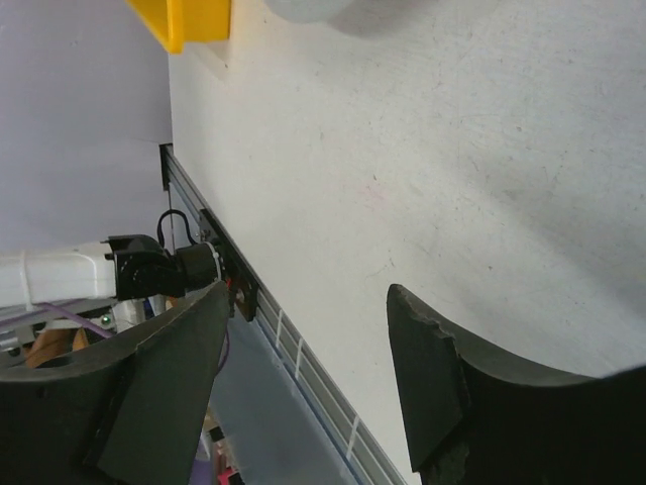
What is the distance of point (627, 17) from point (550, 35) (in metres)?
0.025

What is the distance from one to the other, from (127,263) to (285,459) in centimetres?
32.7

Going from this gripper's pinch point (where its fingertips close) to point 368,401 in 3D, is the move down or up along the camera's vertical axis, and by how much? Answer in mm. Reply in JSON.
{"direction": "down", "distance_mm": 108}

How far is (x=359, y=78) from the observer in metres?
0.251

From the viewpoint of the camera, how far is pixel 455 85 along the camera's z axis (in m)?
0.193

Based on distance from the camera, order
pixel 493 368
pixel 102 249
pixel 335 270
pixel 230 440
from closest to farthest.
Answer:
1. pixel 493 368
2. pixel 335 270
3. pixel 102 249
4. pixel 230 440

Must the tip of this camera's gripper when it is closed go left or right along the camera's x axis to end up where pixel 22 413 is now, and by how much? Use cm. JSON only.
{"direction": "left", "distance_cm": 3.2}

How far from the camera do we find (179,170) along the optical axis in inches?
27.83

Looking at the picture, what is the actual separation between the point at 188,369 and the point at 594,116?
0.541ft

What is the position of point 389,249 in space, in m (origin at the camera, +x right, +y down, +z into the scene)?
(0.043, 0.000, 0.261)

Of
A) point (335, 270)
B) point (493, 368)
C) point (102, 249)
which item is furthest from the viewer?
point (102, 249)

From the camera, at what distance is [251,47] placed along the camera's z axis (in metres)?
0.370

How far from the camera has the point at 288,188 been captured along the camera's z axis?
1.201 ft

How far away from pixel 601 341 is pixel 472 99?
0.393ft

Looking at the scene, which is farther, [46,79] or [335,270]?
[46,79]

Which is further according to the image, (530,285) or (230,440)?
(230,440)

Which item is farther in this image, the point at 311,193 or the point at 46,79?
the point at 46,79

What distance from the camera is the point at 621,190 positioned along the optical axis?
0.469ft

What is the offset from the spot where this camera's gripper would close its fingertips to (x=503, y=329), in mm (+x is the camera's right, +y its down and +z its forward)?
(97, 25, 49)

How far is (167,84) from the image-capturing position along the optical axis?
698 mm

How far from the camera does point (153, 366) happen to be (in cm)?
8.6

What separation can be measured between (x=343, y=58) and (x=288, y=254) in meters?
0.193

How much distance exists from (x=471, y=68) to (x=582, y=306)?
0.117 metres

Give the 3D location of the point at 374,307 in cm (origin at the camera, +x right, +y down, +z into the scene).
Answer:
(3.7, 4.3, 28.7)

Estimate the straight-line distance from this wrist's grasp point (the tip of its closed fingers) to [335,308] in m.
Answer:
0.190

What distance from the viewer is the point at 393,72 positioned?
0.741ft

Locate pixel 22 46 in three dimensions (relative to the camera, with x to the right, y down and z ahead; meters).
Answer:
(-0.434, -0.291, 0.565)
